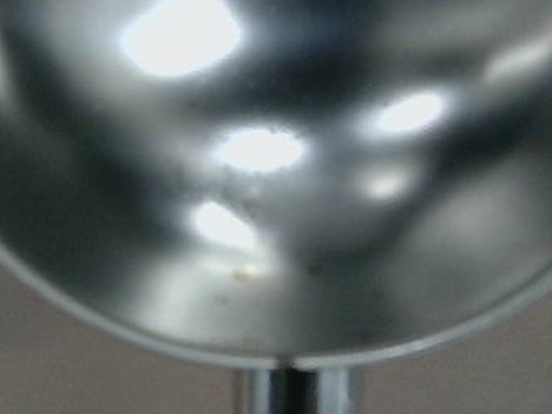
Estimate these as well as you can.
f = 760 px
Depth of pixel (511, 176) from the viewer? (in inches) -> It's about 4.4 inches away.
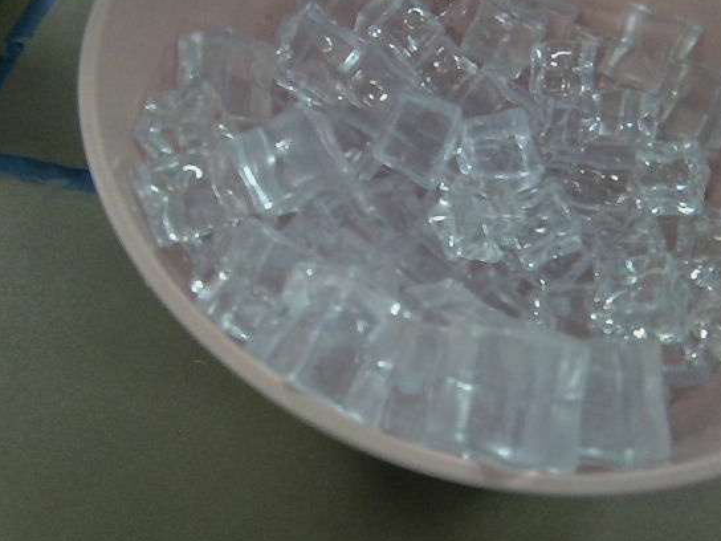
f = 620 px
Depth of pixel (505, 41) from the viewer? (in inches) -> It's about 8.5 inches away.
